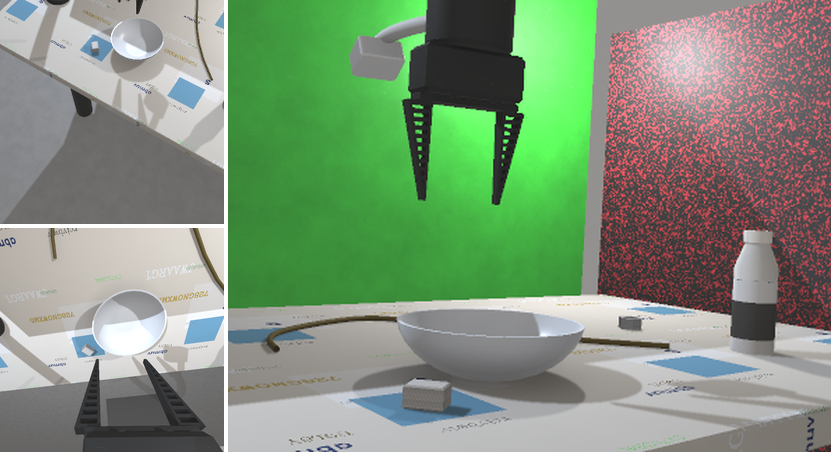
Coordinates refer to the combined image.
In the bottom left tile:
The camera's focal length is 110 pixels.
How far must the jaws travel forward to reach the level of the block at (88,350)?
12.3 cm
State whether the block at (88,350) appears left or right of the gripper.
left
